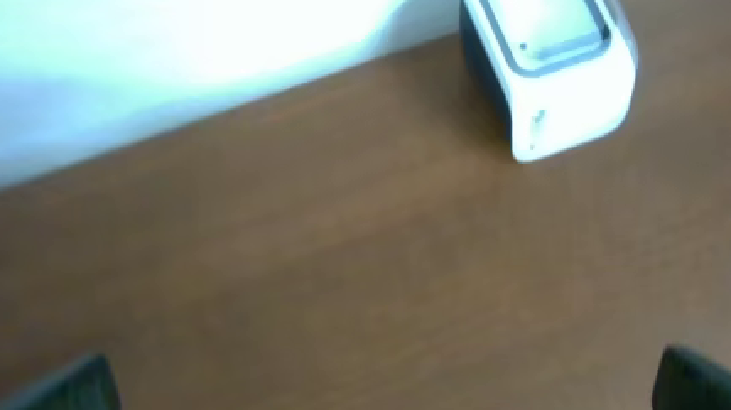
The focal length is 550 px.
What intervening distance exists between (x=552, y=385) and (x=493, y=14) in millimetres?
228

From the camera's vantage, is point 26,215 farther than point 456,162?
Yes

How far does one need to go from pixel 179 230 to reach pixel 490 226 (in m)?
0.212

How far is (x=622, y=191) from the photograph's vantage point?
357mm

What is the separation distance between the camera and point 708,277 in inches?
12.78

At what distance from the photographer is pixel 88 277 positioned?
378 mm

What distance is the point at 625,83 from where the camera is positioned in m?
0.351

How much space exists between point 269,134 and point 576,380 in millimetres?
268

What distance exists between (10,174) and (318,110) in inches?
9.62

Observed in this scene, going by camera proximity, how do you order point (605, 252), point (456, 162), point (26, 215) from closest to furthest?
point (605, 252)
point (456, 162)
point (26, 215)

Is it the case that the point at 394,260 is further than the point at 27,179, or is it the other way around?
the point at 27,179

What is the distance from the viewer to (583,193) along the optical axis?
0.360 meters

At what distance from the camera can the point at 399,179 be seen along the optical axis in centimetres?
38.2

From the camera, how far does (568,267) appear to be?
339 millimetres

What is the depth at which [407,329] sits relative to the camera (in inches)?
13.18

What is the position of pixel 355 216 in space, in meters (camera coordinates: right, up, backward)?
(-0.007, -0.008, -0.374)

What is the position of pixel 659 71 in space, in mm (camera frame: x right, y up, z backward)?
(221, 100, -397)

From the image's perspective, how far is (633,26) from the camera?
0.419 m

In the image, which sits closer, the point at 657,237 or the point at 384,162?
the point at 657,237

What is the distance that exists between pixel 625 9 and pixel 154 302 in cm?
41.7

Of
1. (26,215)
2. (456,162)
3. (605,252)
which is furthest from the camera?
(26,215)

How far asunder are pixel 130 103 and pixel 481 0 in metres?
0.276

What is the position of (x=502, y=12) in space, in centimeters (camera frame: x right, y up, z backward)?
(8.7, 12.3, -34.2)
